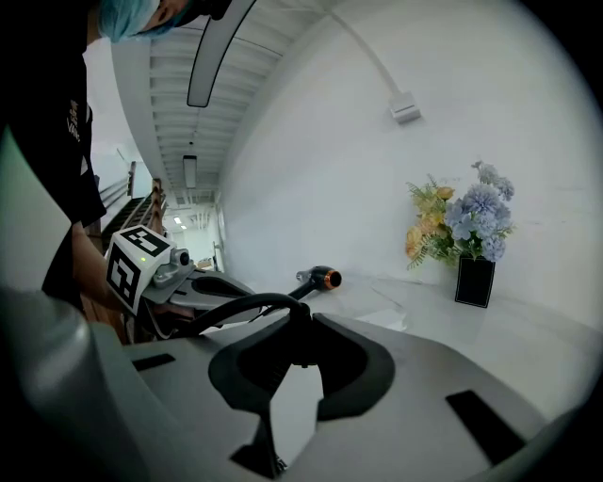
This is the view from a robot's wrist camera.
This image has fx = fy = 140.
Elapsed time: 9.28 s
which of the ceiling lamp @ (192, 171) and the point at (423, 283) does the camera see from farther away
ceiling lamp @ (192, 171)

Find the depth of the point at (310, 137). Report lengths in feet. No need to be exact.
2

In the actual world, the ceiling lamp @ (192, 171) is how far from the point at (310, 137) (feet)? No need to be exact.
8

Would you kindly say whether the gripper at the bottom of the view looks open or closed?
It's hard to tell.

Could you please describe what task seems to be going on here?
A person seems to be handling a device with black-and-white markers near a black and orange object on a white surface, though the exact task isn't clear.

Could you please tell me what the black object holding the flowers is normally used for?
It is normally used for holding and displaying flowers.

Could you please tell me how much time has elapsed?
The elapsed time is 9.28 s.

